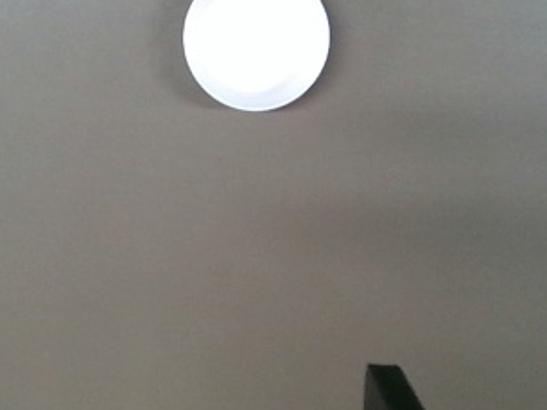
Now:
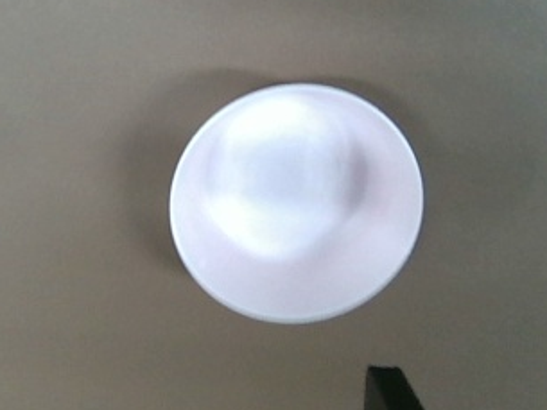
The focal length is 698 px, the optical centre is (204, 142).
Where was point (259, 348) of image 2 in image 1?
[244, 152]
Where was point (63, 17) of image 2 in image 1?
out of view
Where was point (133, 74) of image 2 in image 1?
out of view
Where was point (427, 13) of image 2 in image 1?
out of view
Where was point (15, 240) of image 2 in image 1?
[94, 85]
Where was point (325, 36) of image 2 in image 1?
out of view
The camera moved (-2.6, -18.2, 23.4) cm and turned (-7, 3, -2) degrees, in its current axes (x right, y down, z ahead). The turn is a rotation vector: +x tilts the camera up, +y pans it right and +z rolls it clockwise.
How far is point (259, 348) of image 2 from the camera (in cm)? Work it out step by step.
Same point in image 1: (244, 152)
Lens distortion: small
Without the rotation = (244, 152) rotated by (7, -3, 2) degrees = (209, 67)
Shift in y = 67 - 348 = -281 px
Pixels from centre = 67 - 142 = -75 px
Depth = (focal length × move down - pixels from centre × move ahead) / shift = (698 × (-18.2) - (-75) × 23.4) / (-281) = (-12703.6 - (-1755)) / (-281) = -10948.6 / (-281) = 39.0 cm
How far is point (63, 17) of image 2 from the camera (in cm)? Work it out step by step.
Same point in image 1: out of view, so can't triangulate
Depth ≈ 33.9 cm
